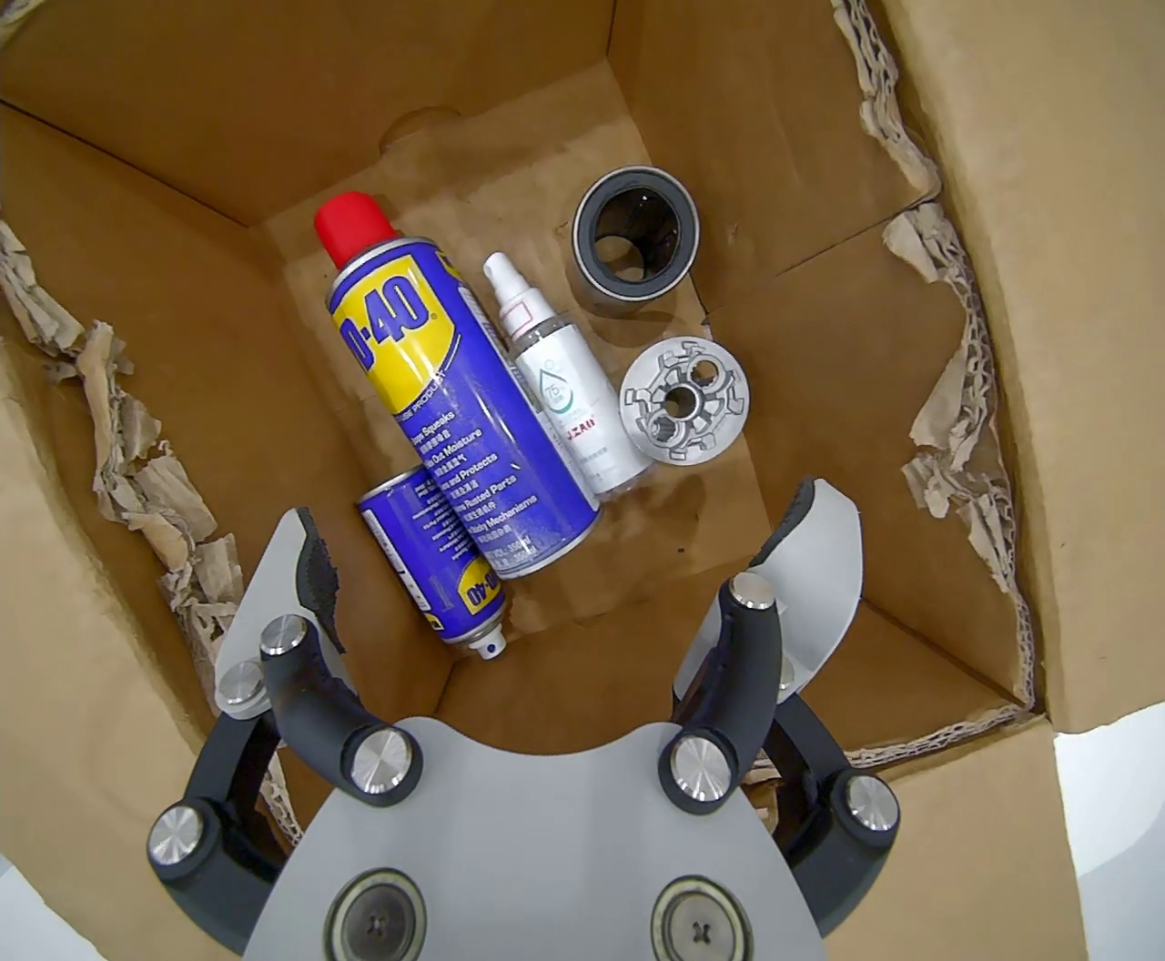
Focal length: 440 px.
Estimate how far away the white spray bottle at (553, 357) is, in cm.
22.6
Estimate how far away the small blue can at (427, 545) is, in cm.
24.2
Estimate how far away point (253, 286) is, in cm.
23.2
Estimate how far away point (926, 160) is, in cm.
9.1
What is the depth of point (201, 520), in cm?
14.2
